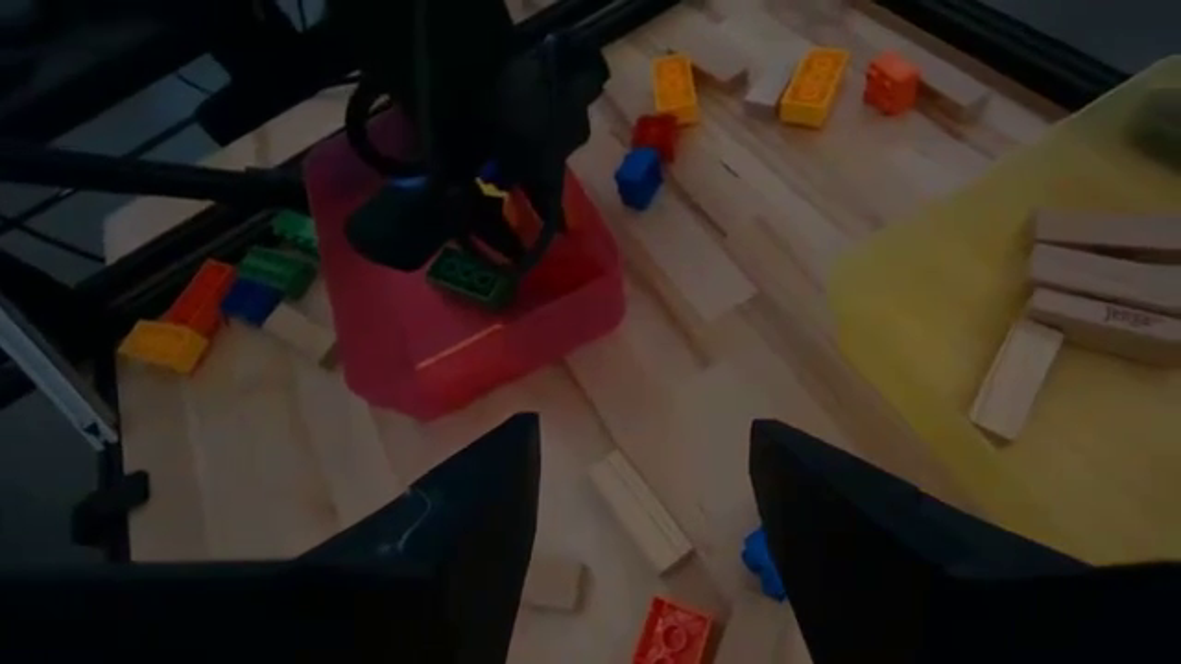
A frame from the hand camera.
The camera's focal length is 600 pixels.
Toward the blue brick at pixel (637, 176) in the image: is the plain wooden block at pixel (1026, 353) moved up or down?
up

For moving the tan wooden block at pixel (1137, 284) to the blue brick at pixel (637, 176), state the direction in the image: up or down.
up

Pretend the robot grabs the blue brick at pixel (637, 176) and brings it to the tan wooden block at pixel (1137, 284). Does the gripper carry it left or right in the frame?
right

